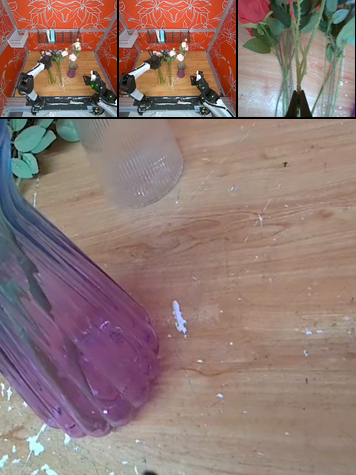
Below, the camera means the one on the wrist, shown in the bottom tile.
* **the vase @ (x=22, y=294) distance from point (x=318, y=270):** 0.221 metres.
* **nearer the camera, the vase @ (x=22, y=294) or point (x=284, y=426):** The vase @ (x=22, y=294).
* **farther from camera (point (x=89, y=173) vs point (x=205, y=418)):** Point (x=89, y=173).
* **point (x=60, y=146) z distance from camera:** 0.508 metres.
* **camera range to point (x=284, y=336):** 0.315 metres.
* **point (x=318, y=270) distance from lens:** 0.333 metres.
* **point (x=235, y=202) depth:** 0.385 metres.
